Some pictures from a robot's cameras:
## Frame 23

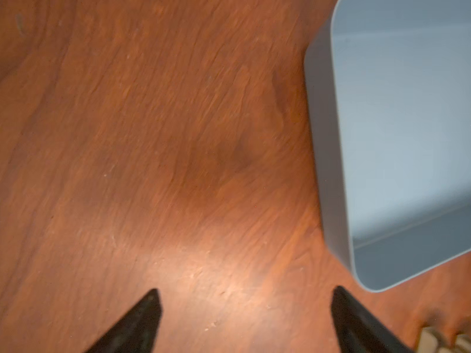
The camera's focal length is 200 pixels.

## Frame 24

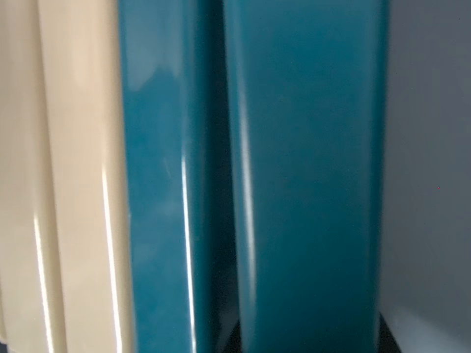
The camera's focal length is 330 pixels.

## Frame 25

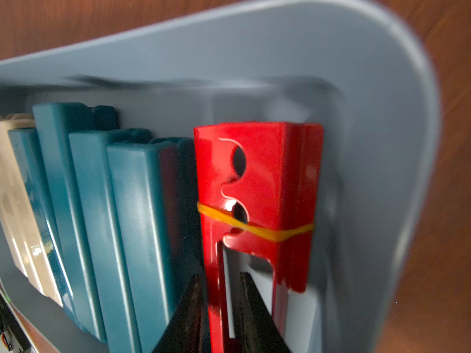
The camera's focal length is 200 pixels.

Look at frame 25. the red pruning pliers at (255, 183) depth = 7.0 cm
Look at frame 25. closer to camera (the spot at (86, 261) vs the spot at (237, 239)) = the spot at (237, 239)
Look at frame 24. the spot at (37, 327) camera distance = 13.6 cm
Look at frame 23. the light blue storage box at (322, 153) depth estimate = 14.2 cm
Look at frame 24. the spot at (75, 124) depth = 10.8 cm
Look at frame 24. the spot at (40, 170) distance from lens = 12.0 cm
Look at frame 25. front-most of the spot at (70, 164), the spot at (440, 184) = the spot at (440, 184)
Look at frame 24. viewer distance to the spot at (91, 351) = 12.4 cm
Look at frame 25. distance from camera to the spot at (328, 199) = 8.3 cm
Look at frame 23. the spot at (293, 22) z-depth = 14.5 cm
